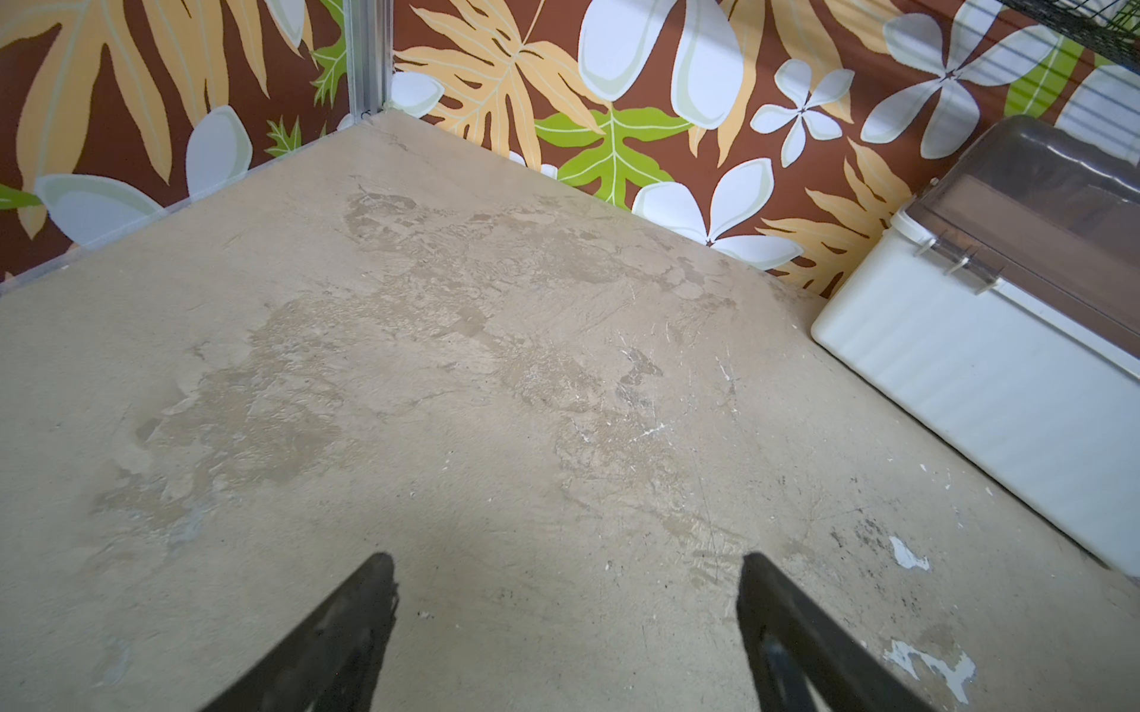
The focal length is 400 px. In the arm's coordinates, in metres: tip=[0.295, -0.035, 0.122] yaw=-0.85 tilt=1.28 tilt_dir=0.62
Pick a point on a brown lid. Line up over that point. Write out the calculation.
Brown lid: at (1035, 201)
Going straight down, the gripper lands at: (478, 677)
Error right in the picture ≈ 0.342 m
Error up in the picture ≈ 0.250 m
Picture right, in the arm's axes = (cos(yaw), sin(yaw)) = (cos(-0.85), sin(-0.85)) = (0.660, -0.751)
Picture up, in the arm's axes = (-sin(yaw), cos(yaw)) = (0.751, 0.660)
Move = error right × picture right + error up × picture up = 0.342 × (0.660, -0.751) + 0.250 × (0.751, 0.660) = (0.413, -0.092) m
New position = tip + move = (0.295, -0.035) + (0.413, -0.092) = (0.708, -0.127) m
Length of the move = √(0.413² + (-0.092)²) = 0.423 m
Already lined up (within 0.02 m)? 0.423 ≥ 0.02, so no
